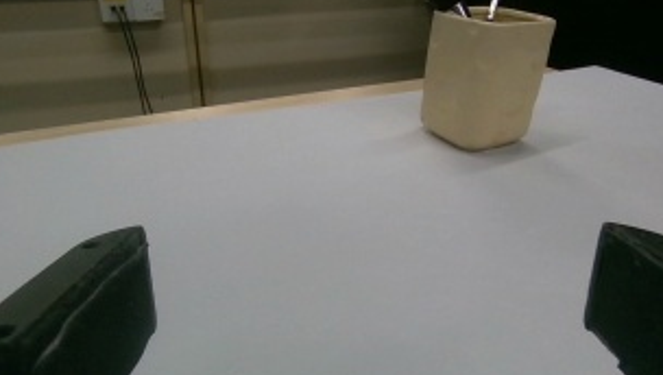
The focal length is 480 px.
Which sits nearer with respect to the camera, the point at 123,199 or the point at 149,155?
the point at 123,199

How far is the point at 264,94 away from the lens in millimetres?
1704

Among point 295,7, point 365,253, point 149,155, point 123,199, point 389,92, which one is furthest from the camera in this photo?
point 295,7

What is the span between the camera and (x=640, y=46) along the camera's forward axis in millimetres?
1027

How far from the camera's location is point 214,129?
449mm

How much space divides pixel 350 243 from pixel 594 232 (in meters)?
0.167

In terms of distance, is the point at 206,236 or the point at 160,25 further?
the point at 160,25

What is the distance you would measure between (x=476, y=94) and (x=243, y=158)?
7.88 inches

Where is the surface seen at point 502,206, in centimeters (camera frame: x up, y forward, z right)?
(-1.4, 34.4, 12.3)

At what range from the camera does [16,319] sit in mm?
61

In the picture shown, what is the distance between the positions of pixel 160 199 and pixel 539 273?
10.01 inches

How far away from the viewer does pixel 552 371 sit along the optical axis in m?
0.213

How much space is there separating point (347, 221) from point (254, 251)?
6.9 centimetres

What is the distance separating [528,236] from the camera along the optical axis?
1.019 feet

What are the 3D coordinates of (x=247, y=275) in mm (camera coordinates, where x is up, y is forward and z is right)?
(-50, 265, -48)

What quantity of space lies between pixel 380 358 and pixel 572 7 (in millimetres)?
1202

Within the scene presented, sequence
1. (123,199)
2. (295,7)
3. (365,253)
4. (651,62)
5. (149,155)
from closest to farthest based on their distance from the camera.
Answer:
(365,253), (123,199), (149,155), (651,62), (295,7)

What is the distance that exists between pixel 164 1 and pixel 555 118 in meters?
1.237

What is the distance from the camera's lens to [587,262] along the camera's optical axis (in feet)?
0.942

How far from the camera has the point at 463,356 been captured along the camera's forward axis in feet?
0.719

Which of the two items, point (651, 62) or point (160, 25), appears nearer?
point (651, 62)

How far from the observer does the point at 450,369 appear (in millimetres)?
212

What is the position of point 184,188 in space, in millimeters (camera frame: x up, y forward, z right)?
(-1, 351, -110)
